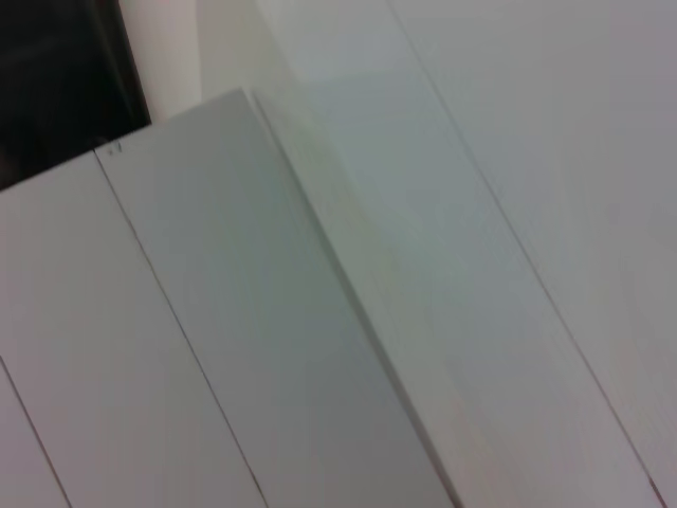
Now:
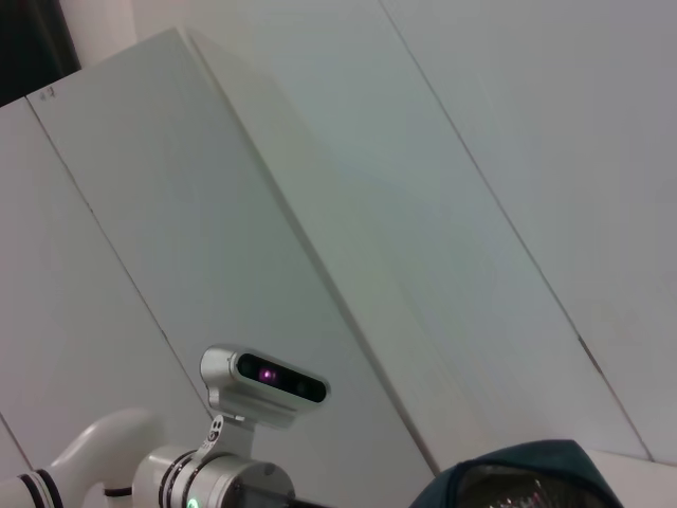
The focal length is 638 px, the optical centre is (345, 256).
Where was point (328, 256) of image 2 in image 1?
[381, 323]
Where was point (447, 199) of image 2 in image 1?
[515, 313]
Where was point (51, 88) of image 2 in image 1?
[119, 144]
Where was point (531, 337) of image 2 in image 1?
[599, 463]
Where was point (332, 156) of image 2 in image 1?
[393, 240]
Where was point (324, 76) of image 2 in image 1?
[391, 170]
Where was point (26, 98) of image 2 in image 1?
[95, 153]
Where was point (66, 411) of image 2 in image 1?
[115, 463]
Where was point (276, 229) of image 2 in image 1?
[330, 290]
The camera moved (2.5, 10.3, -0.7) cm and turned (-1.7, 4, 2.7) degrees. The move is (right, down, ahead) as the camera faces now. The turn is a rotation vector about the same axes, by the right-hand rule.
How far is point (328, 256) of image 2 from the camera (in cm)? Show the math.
Same point in image 1: (381, 323)
Lens distortion: small
Without the rotation = (381, 323) rotated by (1.7, -4, -2.7) degrees = (339, 303)
Shift in y = 303 - 256 = 47 px
Pixels from centre = 303 - 256 = 47 px
Depth = (focal length * move down - pixels from centre * move ahead) / shift = (638 * 10.3 - 47 * (-0.7)) / 47 = (6571.4 - (-32.9)) / 47 = 6604.3 / 47 = 140.5 cm
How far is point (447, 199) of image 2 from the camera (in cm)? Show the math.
Same point in image 1: (515, 313)
Lens distortion: small
Without the rotation = (515, 313) rotated by (1.7, -4, -2.7) degrees = (470, 286)
Shift in y = 286 - 199 = 87 px
Pixels from centre = 286 - 256 = 30 px
Depth = (focal length * move down - pixels from centre * move ahead) / shift = (638 * 10.3 - 30 * (-0.7)) / 87 = (6571.4 - (-21)) / 87 = 6592.4 / 87 = 75.8 cm
